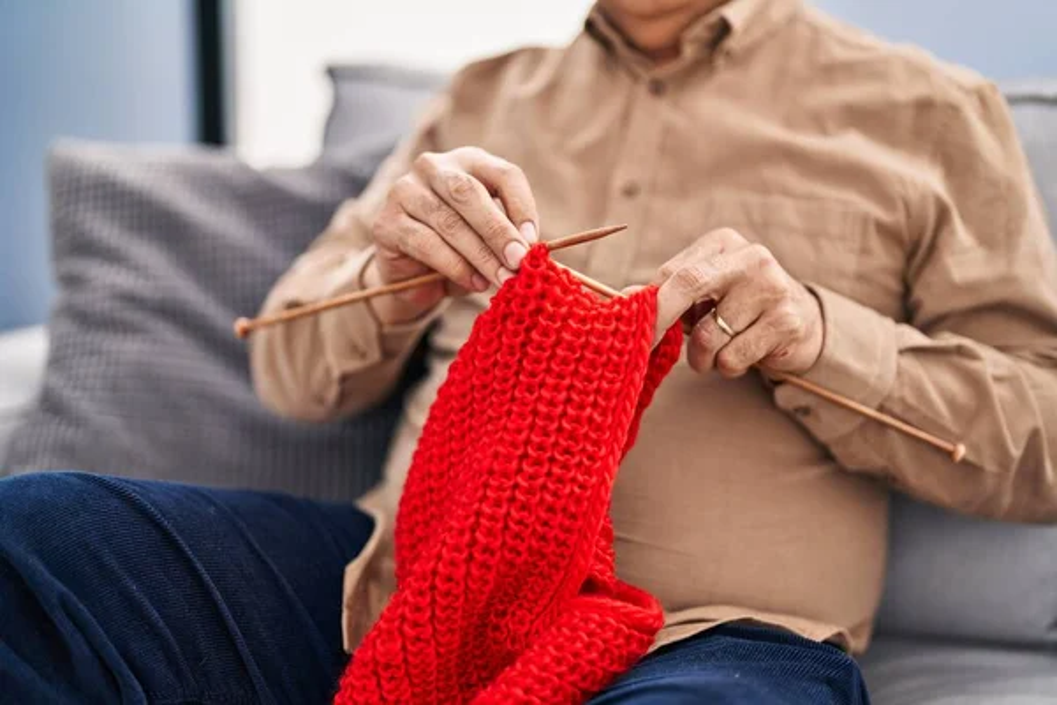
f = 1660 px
From the lens, the wooden knitting needle at (820, 390) is about 991 millimeters away.
From the lens, the surface at (649, 494) is about 1035 millimeters away.
From the lens, the surface at (131, 593) is about 919 millimeters away.
